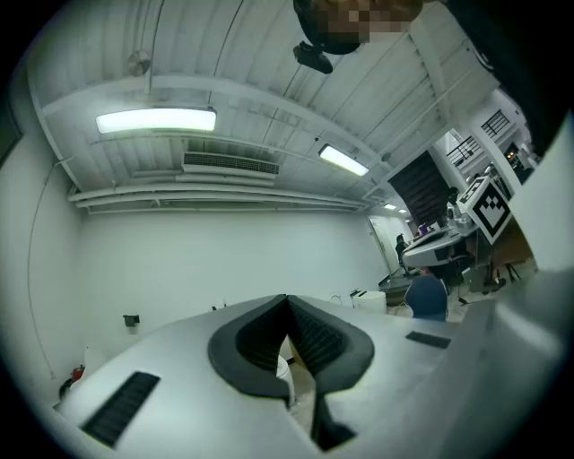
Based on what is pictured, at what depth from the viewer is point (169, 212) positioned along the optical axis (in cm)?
166.8

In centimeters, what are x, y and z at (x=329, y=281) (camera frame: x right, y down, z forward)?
(82.2, 98.6, 244.8)

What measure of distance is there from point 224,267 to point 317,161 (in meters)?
2.052

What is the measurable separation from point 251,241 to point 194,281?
1.014 meters

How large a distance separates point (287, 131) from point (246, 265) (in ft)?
6.466

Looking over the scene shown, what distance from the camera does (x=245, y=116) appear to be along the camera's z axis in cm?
124.6

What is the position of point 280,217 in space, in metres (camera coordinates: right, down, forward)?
(-0.126, -0.242, 2.578)

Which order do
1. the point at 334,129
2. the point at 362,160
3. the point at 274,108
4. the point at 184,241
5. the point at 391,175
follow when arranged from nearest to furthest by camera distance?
the point at 274,108
the point at 334,129
the point at 184,241
the point at 362,160
the point at 391,175

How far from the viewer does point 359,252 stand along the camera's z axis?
3250 millimetres

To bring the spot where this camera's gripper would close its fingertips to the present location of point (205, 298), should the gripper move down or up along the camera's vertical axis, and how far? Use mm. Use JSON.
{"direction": "down", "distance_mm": 834}

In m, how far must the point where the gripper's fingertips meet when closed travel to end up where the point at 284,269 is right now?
2.128

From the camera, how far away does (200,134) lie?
1.079 meters

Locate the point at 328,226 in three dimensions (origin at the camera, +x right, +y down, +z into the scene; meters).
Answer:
(0.989, -0.085, 3.112)

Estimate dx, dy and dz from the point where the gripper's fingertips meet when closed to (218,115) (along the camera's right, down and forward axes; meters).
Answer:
(-0.759, -1.317, 1.015)

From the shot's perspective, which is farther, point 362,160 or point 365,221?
point 365,221

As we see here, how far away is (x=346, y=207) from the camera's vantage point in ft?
11.552

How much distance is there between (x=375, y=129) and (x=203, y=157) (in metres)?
2.578

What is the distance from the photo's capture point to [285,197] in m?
2.357

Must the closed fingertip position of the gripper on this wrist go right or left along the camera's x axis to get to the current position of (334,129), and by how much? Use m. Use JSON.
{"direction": "right", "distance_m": 0.598}

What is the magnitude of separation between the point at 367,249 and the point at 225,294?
3.638m

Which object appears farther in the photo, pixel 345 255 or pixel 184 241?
pixel 345 255

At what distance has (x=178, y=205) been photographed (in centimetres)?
170.4

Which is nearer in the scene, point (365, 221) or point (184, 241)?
point (184, 241)

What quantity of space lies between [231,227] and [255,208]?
0.522 meters

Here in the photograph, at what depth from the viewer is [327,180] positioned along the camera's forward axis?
2.797m

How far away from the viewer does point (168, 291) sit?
4.210 feet

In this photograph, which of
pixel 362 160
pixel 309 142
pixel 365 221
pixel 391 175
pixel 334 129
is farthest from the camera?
pixel 365 221
